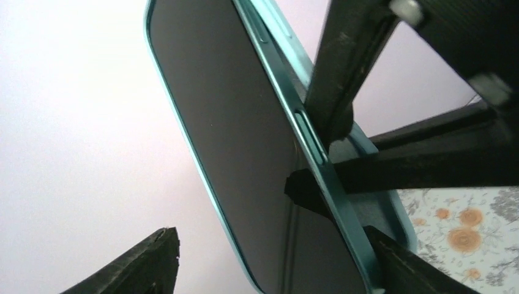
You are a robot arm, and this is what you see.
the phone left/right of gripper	left
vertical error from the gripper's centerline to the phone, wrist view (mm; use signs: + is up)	42
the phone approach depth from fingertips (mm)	32
